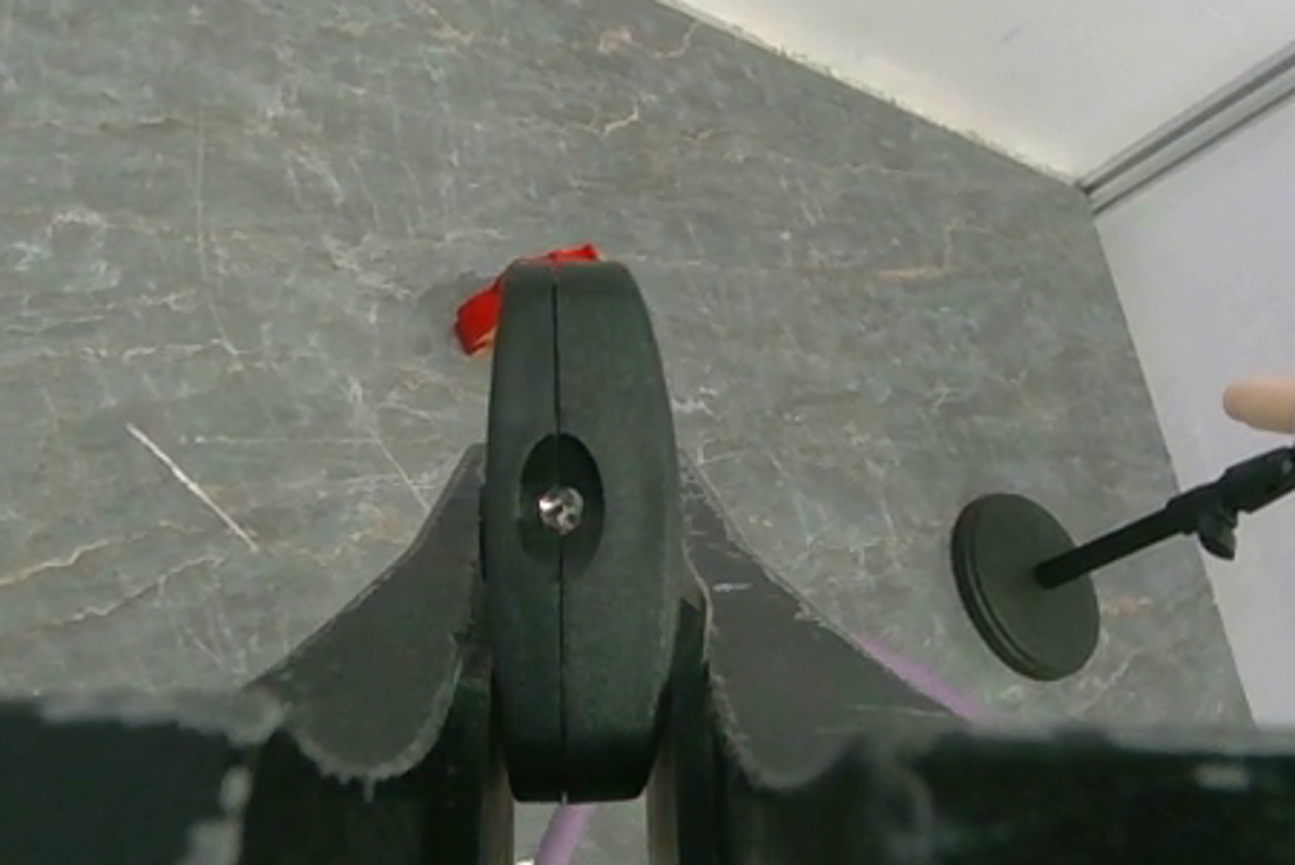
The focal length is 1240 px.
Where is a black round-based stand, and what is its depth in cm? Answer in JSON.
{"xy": [1038, 622], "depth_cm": 72.8}
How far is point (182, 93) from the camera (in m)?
0.571
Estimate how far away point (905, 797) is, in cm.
4.1
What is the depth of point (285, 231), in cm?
57.0
